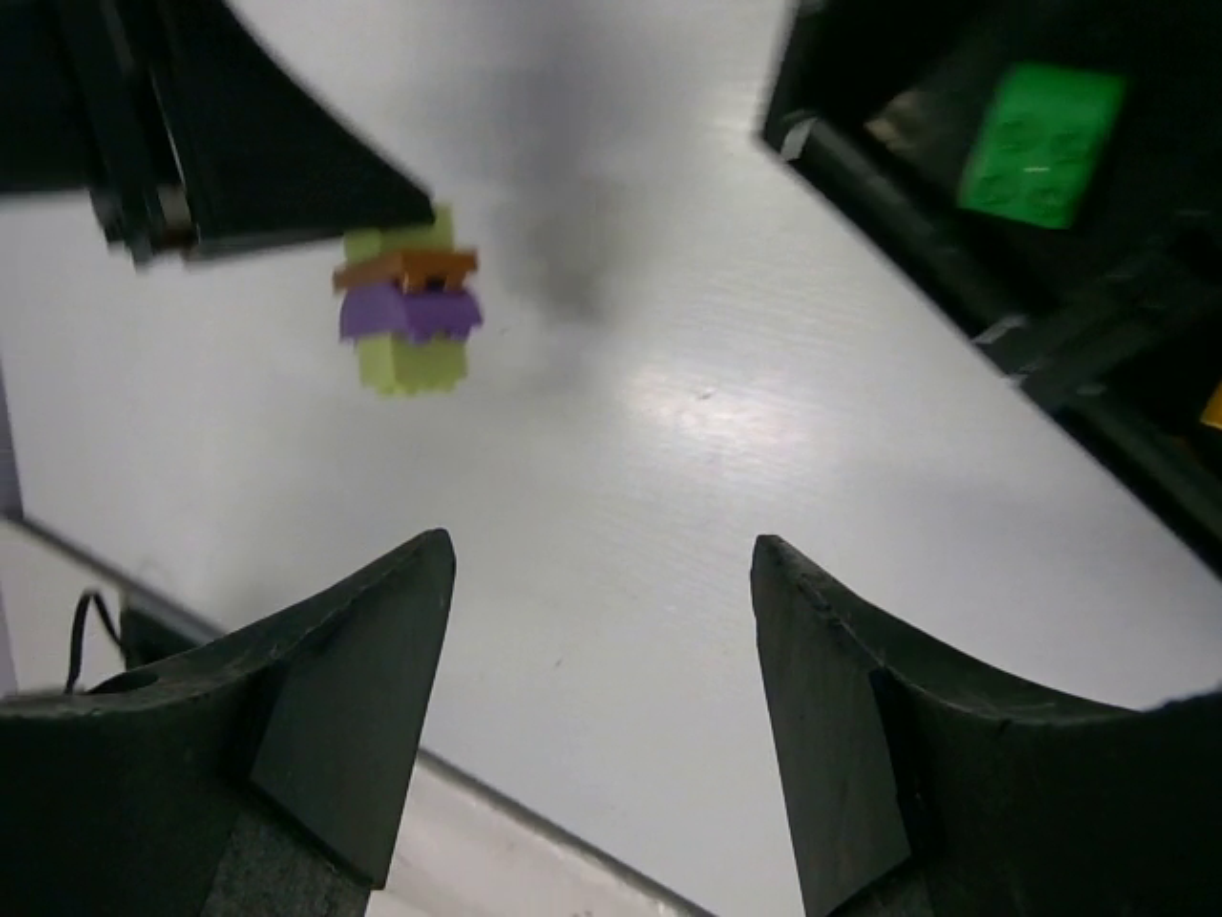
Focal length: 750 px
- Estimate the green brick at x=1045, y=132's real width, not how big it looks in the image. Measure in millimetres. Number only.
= 35
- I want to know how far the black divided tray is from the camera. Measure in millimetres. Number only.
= 196
